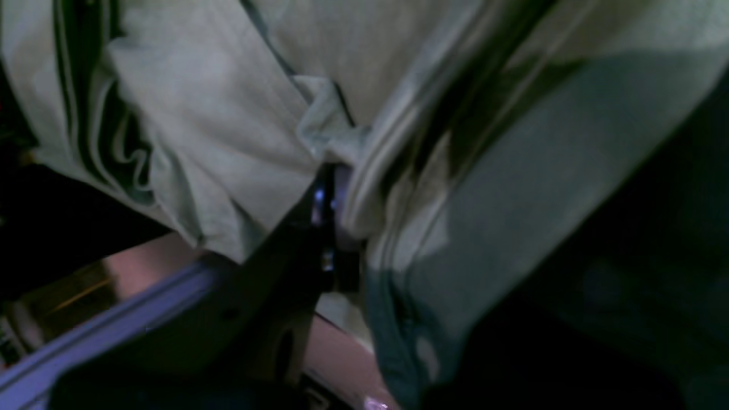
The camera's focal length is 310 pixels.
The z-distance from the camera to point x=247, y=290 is 6 centimetres.
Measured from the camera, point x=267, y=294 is 6 centimetres away.
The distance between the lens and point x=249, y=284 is 6 centimetres.
